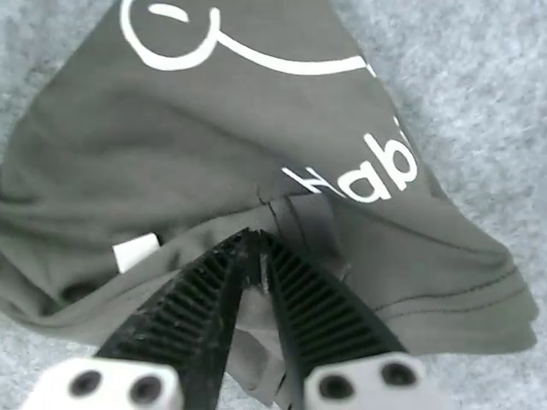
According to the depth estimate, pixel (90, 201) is 14.1 cm from the camera.
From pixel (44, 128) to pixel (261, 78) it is 7.7 cm.
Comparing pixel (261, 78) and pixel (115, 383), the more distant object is pixel (261, 78).
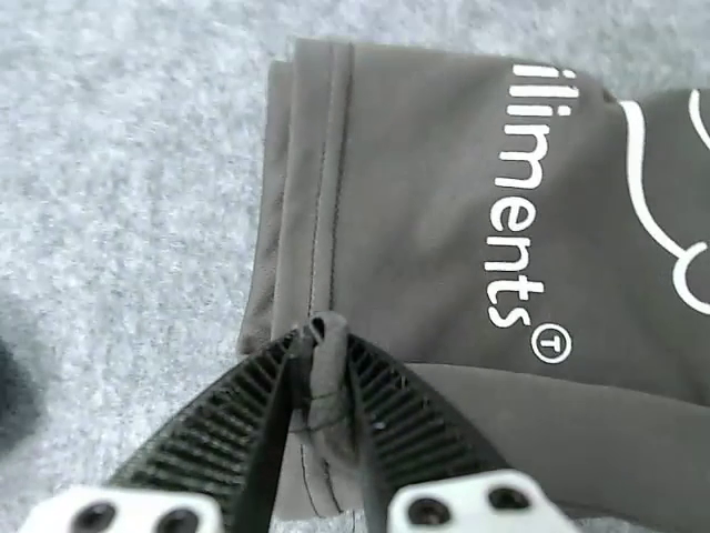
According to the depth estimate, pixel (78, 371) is 17.0 cm from the camera.
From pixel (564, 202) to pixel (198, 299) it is 12.0 cm.
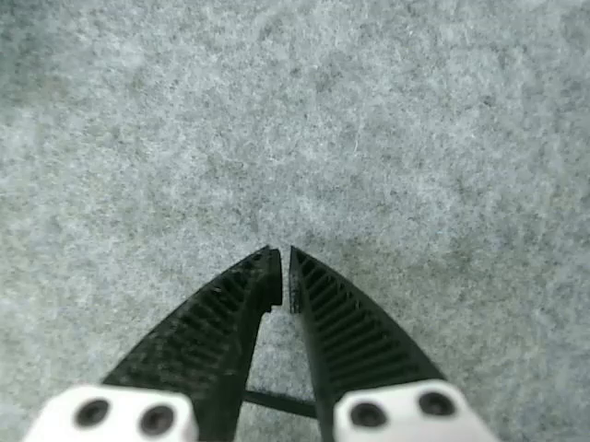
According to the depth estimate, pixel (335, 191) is 13.5 cm from the camera.
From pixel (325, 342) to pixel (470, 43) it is 10.5 cm.
